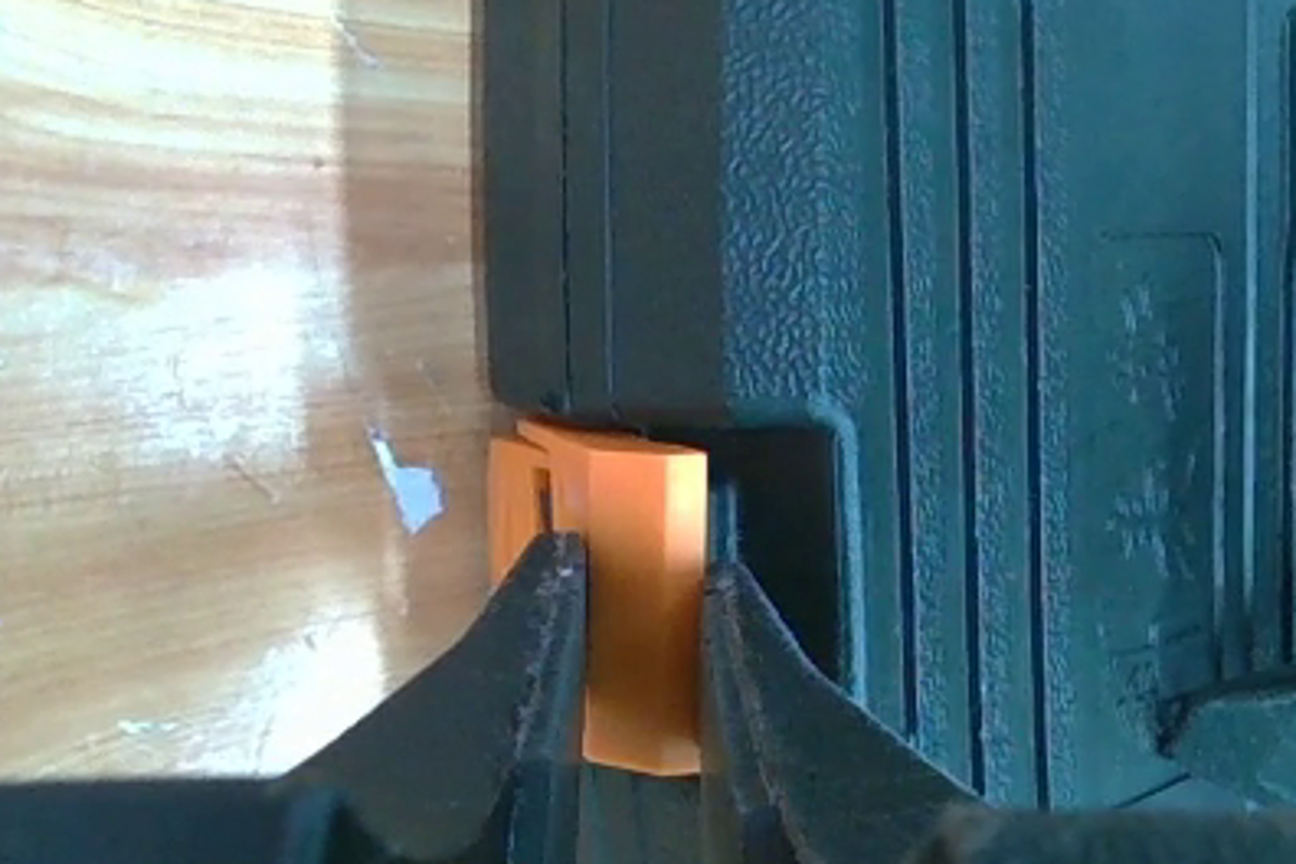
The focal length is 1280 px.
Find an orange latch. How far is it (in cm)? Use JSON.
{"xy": [636, 495], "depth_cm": 14.2}
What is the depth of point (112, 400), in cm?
15.9
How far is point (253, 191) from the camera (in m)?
0.17
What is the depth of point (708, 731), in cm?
11.7
